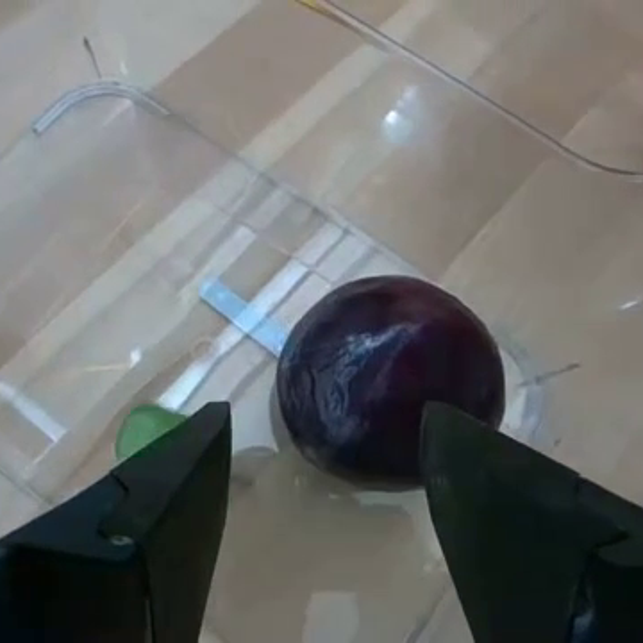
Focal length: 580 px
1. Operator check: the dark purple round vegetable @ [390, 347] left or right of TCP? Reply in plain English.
Right, no doubt.
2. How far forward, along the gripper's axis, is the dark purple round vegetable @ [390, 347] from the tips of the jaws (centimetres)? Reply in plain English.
5.4 cm or so.
